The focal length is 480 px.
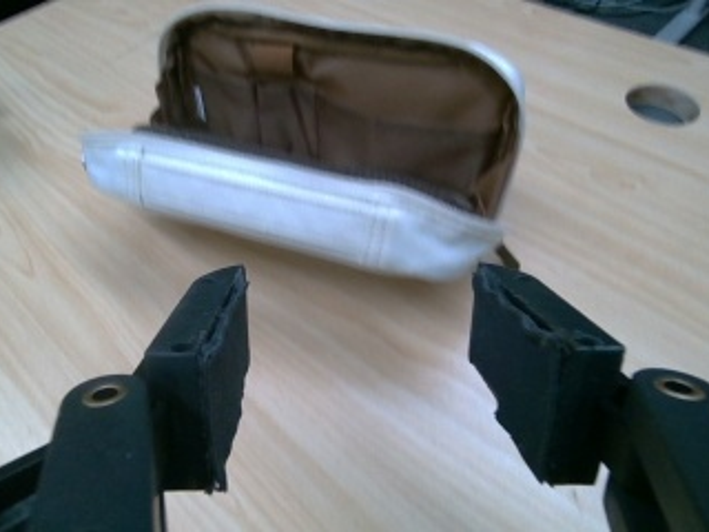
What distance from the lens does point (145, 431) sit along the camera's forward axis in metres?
0.057

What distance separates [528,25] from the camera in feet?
1.454

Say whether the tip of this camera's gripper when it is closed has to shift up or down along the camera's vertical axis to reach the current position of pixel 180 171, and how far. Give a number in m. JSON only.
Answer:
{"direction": "up", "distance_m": 0.050}

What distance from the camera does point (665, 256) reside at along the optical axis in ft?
0.950

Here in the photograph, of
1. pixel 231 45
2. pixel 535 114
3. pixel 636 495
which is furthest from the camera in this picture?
pixel 535 114

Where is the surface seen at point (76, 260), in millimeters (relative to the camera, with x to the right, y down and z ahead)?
(-172, -3, 286)

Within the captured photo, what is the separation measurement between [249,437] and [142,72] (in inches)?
13.17

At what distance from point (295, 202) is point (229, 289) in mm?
124

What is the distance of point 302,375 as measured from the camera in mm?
243

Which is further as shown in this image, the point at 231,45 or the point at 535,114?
the point at 535,114

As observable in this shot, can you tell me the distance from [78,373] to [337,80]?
0.692ft

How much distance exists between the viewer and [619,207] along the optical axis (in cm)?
31.2

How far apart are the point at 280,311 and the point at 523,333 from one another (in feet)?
0.649

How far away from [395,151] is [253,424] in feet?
0.551

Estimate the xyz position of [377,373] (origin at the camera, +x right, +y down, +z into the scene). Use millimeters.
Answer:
(11, 54, 245)

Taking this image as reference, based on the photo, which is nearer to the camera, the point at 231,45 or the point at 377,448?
the point at 377,448

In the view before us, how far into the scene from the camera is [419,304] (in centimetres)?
26.9

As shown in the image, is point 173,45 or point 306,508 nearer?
point 306,508

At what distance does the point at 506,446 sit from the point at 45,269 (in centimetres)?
27.6

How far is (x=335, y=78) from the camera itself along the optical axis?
26.7cm

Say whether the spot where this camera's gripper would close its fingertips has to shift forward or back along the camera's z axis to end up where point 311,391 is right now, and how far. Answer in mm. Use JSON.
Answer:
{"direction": "forward", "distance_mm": 126}

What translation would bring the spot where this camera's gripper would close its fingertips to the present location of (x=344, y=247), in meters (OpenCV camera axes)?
(-0.005, -0.015, 0.097)

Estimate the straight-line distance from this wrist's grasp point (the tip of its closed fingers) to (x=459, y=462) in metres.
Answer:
0.143

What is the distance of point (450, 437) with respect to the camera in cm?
22.7

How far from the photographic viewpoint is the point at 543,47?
42.2 cm

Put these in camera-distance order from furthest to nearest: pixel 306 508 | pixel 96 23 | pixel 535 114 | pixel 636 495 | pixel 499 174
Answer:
pixel 96 23 → pixel 535 114 → pixel 499 174 → pixel 306 508 → pixel 636 495

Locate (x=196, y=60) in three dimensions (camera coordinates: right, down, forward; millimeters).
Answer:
(-97, -126, 288)
